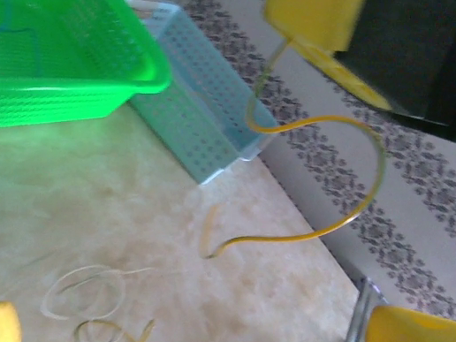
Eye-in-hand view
You point straight at the green basket at 10,53 after moving 211 mm to the left and 45 mm up.
The light blue basket at 196,117 lies roughly 389 mm from the fingertips.
The camera sees the green basket at 10,53 at a depth of 398 mm.
